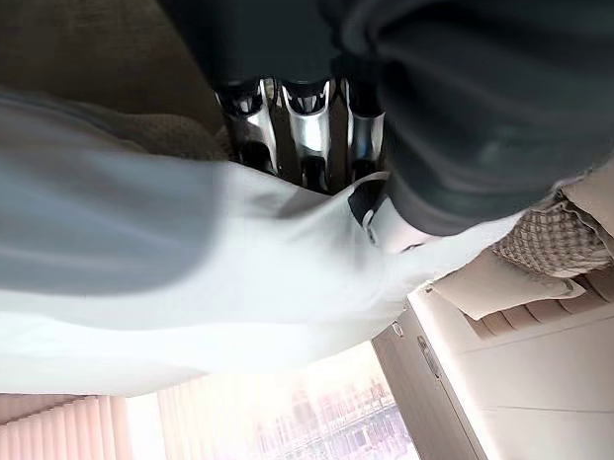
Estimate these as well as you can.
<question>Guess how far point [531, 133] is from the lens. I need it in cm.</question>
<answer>About 6.6 cm from the camera.</answer>
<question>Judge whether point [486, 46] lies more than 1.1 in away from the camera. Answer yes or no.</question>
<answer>Yes.</answer>
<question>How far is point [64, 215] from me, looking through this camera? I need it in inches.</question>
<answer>Depth: 3.5 in.</answer>
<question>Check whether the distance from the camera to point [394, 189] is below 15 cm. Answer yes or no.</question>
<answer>Yes.</answer>
